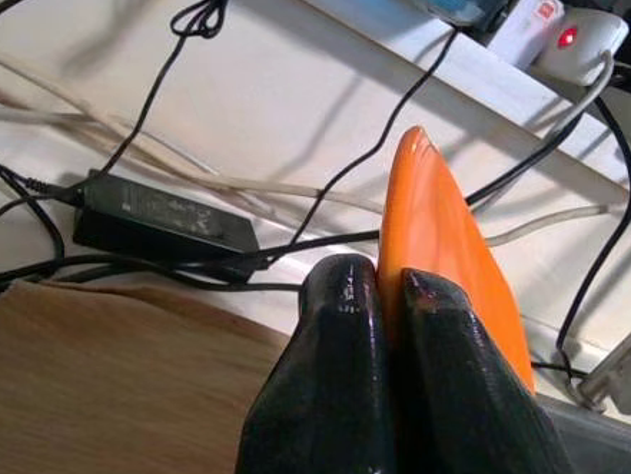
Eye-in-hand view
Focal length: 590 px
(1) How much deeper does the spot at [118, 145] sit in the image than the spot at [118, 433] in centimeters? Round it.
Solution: 15 cm
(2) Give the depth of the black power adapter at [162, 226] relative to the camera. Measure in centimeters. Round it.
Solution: 41 cm
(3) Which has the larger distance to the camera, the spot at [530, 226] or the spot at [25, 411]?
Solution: The spot at [530, 226]
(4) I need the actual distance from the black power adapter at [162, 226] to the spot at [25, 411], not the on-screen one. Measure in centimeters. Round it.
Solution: 17 cm
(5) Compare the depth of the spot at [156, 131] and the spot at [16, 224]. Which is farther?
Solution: The spot at [156, 131]
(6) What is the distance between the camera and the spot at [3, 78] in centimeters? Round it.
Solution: 40 cm
